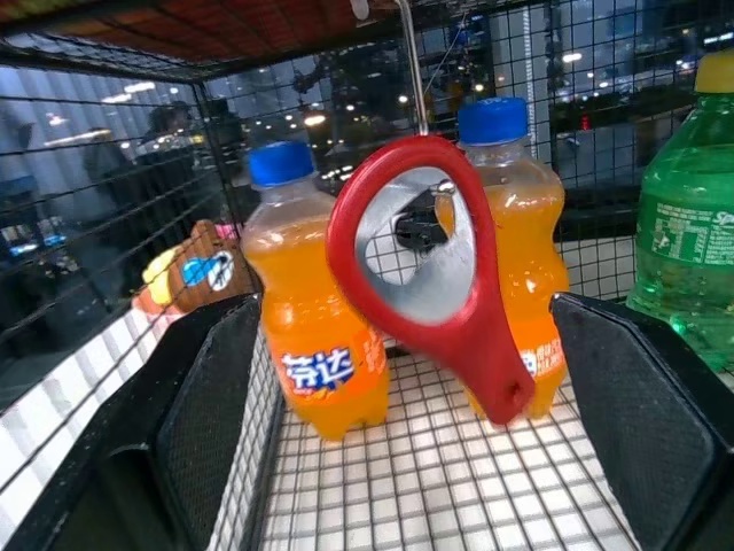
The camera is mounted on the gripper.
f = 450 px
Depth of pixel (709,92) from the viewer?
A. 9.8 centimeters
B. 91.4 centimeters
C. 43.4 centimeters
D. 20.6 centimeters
D
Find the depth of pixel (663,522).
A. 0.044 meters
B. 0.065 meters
B
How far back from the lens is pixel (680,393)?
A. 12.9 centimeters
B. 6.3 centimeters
B
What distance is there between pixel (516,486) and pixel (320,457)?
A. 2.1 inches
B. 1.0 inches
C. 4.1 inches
C
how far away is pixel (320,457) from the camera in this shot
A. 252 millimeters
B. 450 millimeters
A
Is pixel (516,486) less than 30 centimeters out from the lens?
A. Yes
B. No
A
